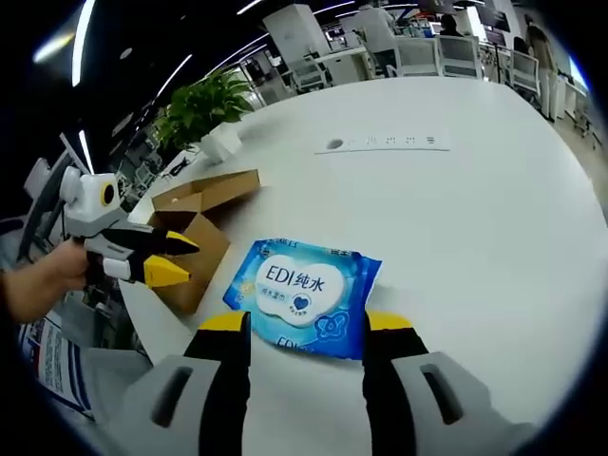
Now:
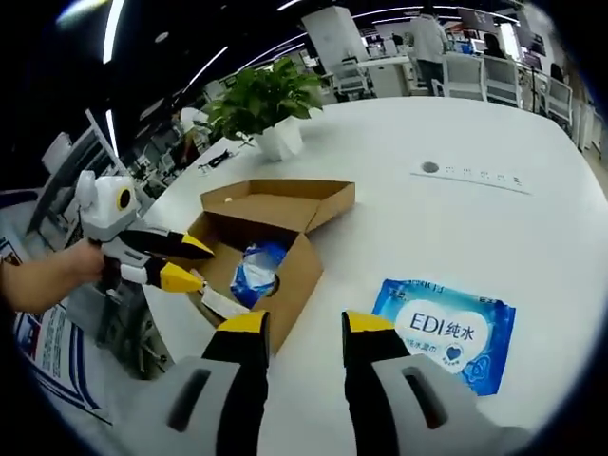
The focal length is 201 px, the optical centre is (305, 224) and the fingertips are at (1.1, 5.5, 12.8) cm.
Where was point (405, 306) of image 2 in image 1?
[265, 261]
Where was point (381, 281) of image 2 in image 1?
[252, 243]
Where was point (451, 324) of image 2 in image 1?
[301, 275]
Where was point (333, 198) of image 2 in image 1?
[225, 183]
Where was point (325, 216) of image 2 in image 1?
[219, 198]
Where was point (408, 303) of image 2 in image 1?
[269, 258]
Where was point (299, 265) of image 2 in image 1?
[200, 238]
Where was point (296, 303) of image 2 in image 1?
[203, 273]
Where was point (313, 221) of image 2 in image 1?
[207, 203]
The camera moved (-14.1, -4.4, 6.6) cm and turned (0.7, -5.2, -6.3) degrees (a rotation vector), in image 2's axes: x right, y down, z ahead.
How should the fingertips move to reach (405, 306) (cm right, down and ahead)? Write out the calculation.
In image 1: (265, 261)
Lens distortion: too large to triangulate
Depth by eye ≈ 18.5 cm
Right of the camera ≈ 10.8 cm
Down from the camera ≈ 8.9 cm
Offset = (right, down, depth) − fingertips = (10.8, 8.9, 18.5) − (1.1, 5.5, 12.8) = (9.7, 3.4, 5.7) cm
Between the fingers? no
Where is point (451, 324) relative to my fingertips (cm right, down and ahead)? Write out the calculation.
In image 1: (301, 275)
Lens distortion: too large to triangulate
Depth by eye ≈ 14.5 cm
Right of the camera ≈ 15.0 cm
Down from the camera ≈ 10.3 cm
Offset = (right, down, depth) − fingertips = (15.0, 10.3, 14.5) − (1.1, 5.5, 12.8) = (13.9, 4.8, 1.7) cm
Between the fingers? no
